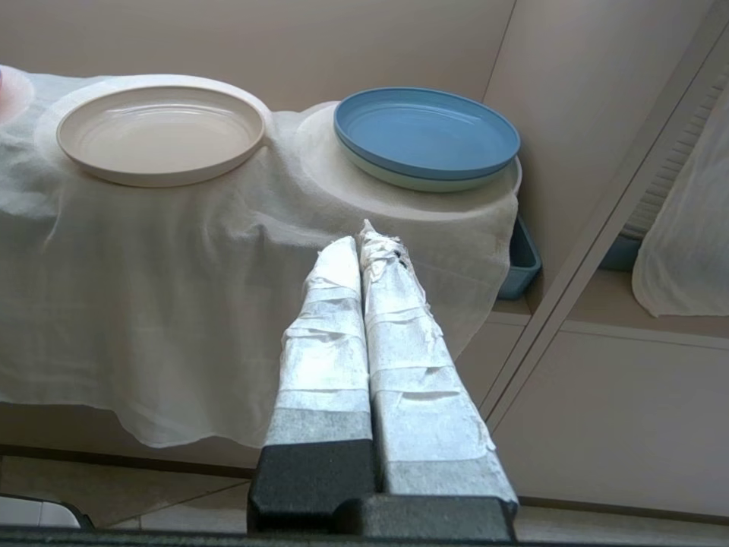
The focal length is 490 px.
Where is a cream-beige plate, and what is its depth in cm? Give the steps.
Pixel: (156, 137)
Endpoints: (57, 136), (262, 136)
Size in pixels = 262 - 57 = 205 px
Actual size ~ 19.5 cm
Distance = focal length * actual size / size in pixels = 490 * 19.5 / 205 = 46.6 cm
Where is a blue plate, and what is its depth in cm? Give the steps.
Pixel: (423, 131)
Endpoints: (334, 120), (518, 147)
Size in pixels = sqrt((518 - 334)**2 + (147 - 120)**2) = 186 px
Actual size ~ 19.1 cm
Distance = focal length * actual size / size in pixels = 490 * 19.1 / 186 = 50.3 cm
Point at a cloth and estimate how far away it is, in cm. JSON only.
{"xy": [720, 257], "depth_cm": 51.0}
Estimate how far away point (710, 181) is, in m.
0.461
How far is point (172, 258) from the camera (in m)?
0.448
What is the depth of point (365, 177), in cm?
48.4
